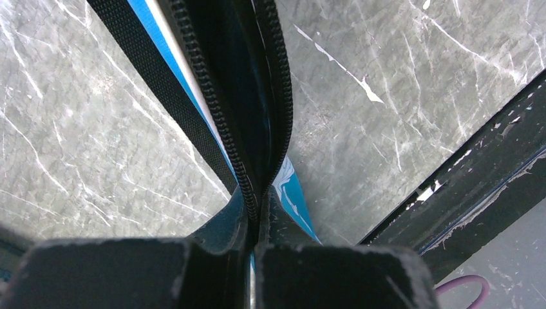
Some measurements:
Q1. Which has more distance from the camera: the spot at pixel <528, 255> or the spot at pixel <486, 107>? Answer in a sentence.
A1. Of the spot at pixel <486, 107> and the spot at pixel <528, 255>, the one sitting further away is the spot at pixel <528, 255>.

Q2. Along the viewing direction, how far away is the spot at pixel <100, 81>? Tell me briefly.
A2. The depth of the spot at pixel <100, 81> is 10.1 inches.

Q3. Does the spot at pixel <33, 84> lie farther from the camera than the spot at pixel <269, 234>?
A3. yes

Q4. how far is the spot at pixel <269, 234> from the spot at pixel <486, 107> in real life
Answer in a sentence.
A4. The actual distance between the spot at pixel <486, 107> and the spot at pixel <269, 234> is close to 11.9 inches.

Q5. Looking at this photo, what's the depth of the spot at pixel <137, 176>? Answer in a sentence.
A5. The range from the camera to the spot at pixel <137, 176> is 11.6 inches.

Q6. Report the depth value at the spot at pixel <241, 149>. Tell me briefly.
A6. The spot at pixel <241, 149> sits 3.9 inches from the camera.

